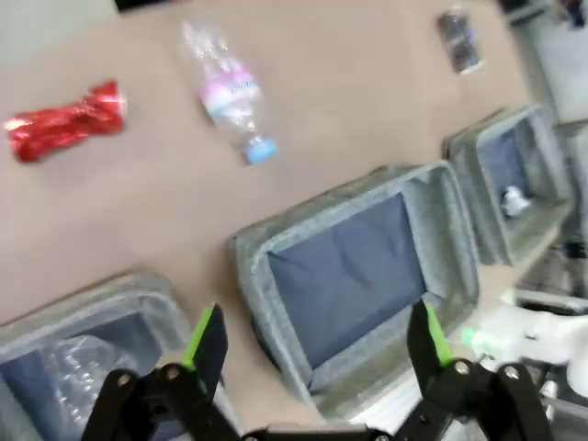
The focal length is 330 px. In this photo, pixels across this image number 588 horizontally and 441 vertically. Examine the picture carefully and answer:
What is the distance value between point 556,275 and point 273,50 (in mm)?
3159

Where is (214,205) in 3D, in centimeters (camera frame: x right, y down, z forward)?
(-8.8, -2.2, 34.6)

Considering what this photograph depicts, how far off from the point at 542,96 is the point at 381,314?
10.295 feet

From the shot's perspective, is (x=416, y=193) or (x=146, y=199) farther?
(x=416, y=193)

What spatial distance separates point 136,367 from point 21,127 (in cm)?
26.6

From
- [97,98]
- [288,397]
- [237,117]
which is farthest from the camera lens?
[288,397]

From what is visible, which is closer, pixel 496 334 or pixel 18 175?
pixel 18 175

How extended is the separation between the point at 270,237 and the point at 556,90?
351.7cm

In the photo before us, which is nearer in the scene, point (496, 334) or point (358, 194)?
point (358, 194)

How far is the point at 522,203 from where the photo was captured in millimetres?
520

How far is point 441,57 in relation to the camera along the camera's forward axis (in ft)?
1.60

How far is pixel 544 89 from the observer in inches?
92.80

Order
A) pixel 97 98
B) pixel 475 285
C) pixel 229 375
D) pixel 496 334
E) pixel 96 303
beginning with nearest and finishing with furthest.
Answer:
pixel 96 303 < pixel 97 98 < pixel 229 375 < pixel 475 285 < pixel 496 334

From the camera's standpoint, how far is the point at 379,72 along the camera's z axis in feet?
1.42

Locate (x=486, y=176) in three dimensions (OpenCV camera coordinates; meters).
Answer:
(0.270, -0.070, 0.423)

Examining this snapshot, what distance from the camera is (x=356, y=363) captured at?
41.0 cm

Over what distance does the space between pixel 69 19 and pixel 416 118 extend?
48.8 centimetres

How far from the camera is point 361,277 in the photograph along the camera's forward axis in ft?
1.35

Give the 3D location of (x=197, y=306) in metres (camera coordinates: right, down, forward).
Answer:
(-0.107, 0.086, 0.338)

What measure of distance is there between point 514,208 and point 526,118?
0.609 ft

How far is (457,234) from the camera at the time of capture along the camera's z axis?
1.346 ft

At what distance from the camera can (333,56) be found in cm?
40.2

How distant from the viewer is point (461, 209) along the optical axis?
394mm
